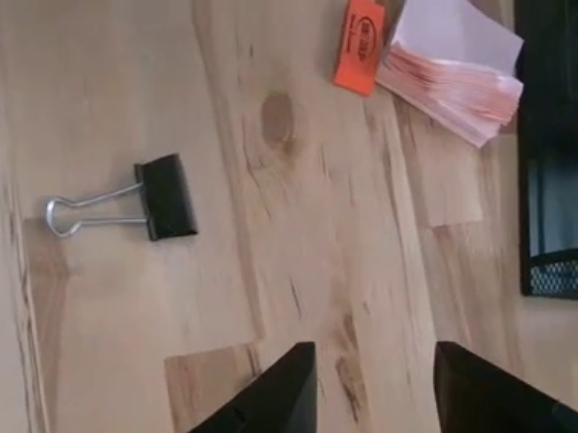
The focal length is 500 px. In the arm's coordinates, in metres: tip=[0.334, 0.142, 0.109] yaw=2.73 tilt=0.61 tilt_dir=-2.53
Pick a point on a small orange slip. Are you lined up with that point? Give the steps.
Small orange slip: at (362, 43)
Going straight down, the gripper lands at: (271, 354)
Error right in the image ~ 0.041 m
Error up in the image ~ 0.154 m
Image right, in the arm's axes = (cos(yaw), sin(yaw)) = (cos(2.73), sin(2.73)) = (-0.916, 0.400)
Image up, in the arm's axes = (-sin(yaw), cos(yaw)) = (-0.400, -0.916)
Move = error right * image right + error up * image up = 0.041 * (-0.916, 0.400) + 0.154 * (-0.400, -0.916) = (-0.099, -0.125) m
Goal = tip + move = (0.334, 0.142) + (-0.099, -0.125) = (0.235, 0.017) m
Length of the move = sqrt((-0.099)**2 + (-0.125)**2) = 0.159 m
Lined up (within 0.02 m)? 0.159 >= 0.02, so no
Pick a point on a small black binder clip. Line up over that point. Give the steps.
Small black binder clip: at (162, 183)
Going straight down, the gripper lands at: (271, 354)
Error right in the image ~ -0.049 m
Error up in the image ~ 0.069 m
Image right, in the arm's axes = (cos(yaw), sin(yaw)) = (cos(2.73), sin(2.73)) = (-0.916, 0.400)
Image up, in the arm's axes = (-sin(yaw), cos(yaw)) = (-0.400, -0.916)
Move = error right * image right + error up * image up = -0.049 * (-0.916, 0.400) + 0.069 * (-0.400, -0.916) = (0.017, -0.083) m
Goal = tip + move = (0.334, 0.142) + (0.017, -0.083) = (0.351, 0.059) m
Length of the move = sqrt(0.017**2 + (-0.083)**2) = 0.085 m
Lined up before moving (within 0.02 m)? 0.085 >= 0.02, so no
